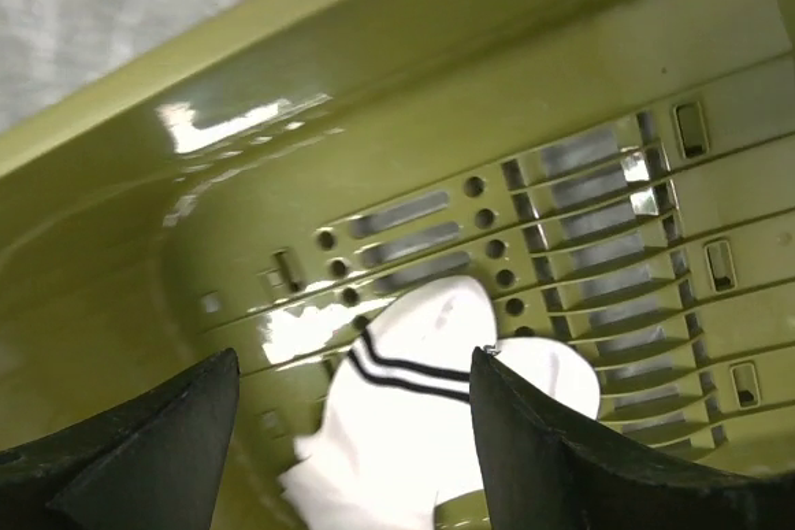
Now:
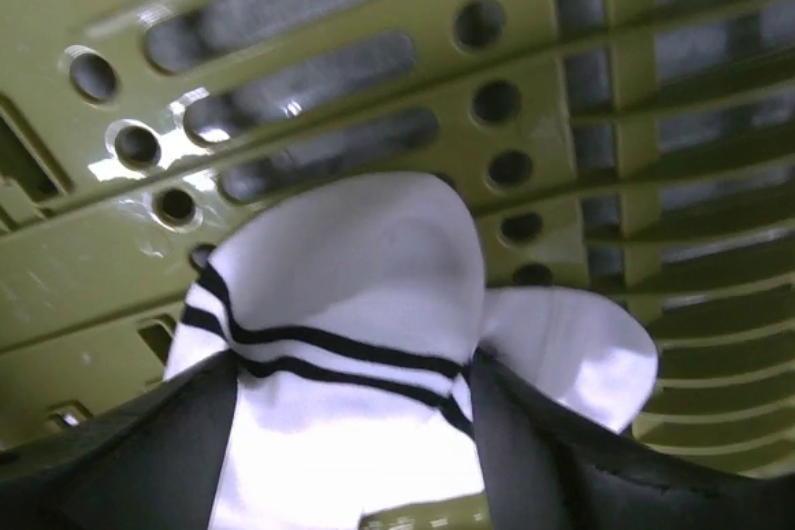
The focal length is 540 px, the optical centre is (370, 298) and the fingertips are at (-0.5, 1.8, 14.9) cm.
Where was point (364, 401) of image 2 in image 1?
[436, 404]
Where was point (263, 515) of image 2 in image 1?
[372, 495]
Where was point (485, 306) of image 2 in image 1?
[497, 346]
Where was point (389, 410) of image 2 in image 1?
[449, 408]
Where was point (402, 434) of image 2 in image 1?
[458, 429]
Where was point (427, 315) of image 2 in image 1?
[468, 351]
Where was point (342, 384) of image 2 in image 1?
[425, 393]
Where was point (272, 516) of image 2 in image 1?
[378, 498]
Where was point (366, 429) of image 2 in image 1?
[436, 422]
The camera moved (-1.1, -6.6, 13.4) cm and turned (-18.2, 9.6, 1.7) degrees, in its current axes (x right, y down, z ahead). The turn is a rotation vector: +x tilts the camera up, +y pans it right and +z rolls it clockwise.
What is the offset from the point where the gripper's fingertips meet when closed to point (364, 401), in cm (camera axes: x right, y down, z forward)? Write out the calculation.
Same point in image 1: (436, 404)
Lens distortion: small
With the camera's turn undone = (436, 404) rotated by (18.2, -9.6, -1.7) degrees = (345, 230)
Parallax in y = 230 - 401 = -171 px
Pixels from centre = 230 - 298 = -68 px
Depth = (focal length · move down - pixels from centre · move ahead) / parallax = (540 · (-6.6) - (-68) · 13.4) / (-171) = (-3564 - (-911.2)) / (-171) = -2652.8 / (-171) = 15.5 cm
Right of the camera = (x - centre x) · depth / focal length = (364 - 370) · 15.5 / 540 = -0.2 cm
Down from the camera = (y - centre y) · depth / focal length = (401 - 298) · 15.5 / 540 = 3.0 cm
Offset = (right, down, depth) - fingertips = (-0.2, 3.0, 15.5) - (-0.5, 1.8, 14.9) = (0.3, 1.2, 0.6) cm
Between the fingers? maybe
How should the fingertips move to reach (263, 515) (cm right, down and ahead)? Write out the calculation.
Same point in image 1: (372, 495)
Lens distortion: small
With the camera's turn undone = (372, 495) rotated by (18.2, -9.6, -1.7) degrees = (286, 317)
Parallax in y = 317 - 515 = -198 px
Pixels from centre = 317 - 298 = 19 px
Depth = (focal length · move down - pixels from centre · move ahead) / parallax = (540 · (-6.6) - 19 · 13.4) / (-198) = (-3564 - 254.6) / (-198) = -3818.6 / (-198) = 19.3 cm
Right of the camera = (x - centre x) · depth / focal length = (263 - 370) · 19.3 / 540 = -3.8 cm
Down from the camera = (y - centre y) · depth / focal length = (515 - 298) · 19.3 / 540 = 7.8 cm
Offset = (right, down, depth) - fingertips = (-3.8, 7.8, 19.3) - (-0.5, 1.8, 14.9) = (-3.3, 6.0, 4.4) cm
Between the fingers? no
